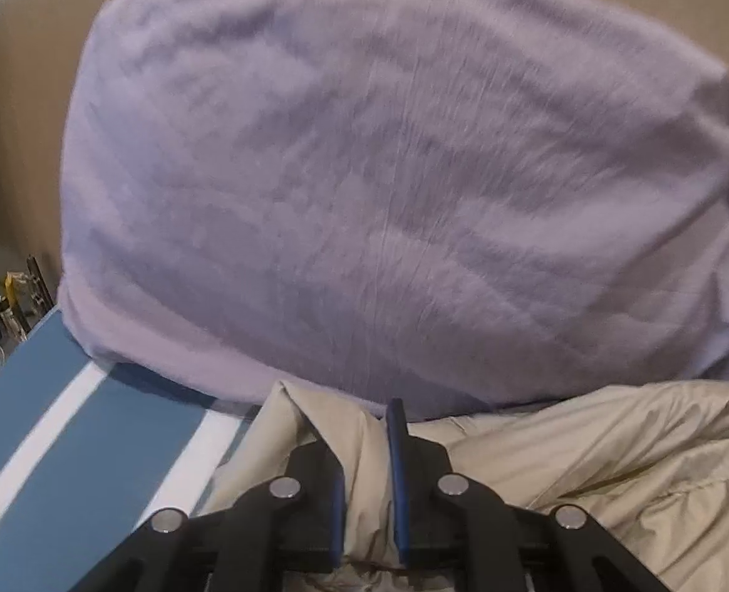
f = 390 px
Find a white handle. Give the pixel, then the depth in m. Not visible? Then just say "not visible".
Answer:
not visible
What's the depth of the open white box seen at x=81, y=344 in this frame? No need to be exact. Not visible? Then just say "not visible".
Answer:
not visible
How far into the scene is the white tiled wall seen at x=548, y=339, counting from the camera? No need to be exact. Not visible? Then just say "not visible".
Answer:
not visible
